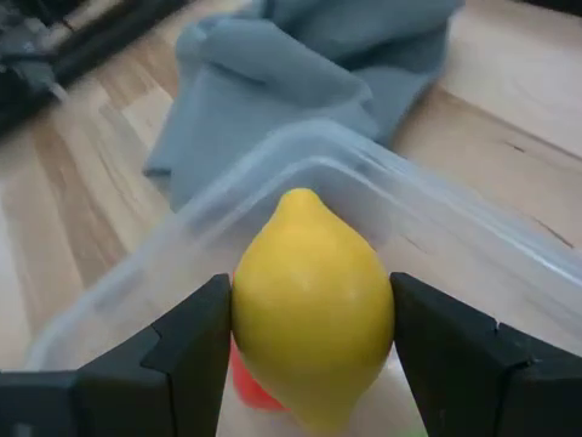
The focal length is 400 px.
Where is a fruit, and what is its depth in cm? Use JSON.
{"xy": [311, 295], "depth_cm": 8.9}
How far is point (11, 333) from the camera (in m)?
0.260
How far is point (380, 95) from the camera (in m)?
0.233
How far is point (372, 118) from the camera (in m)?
0.211
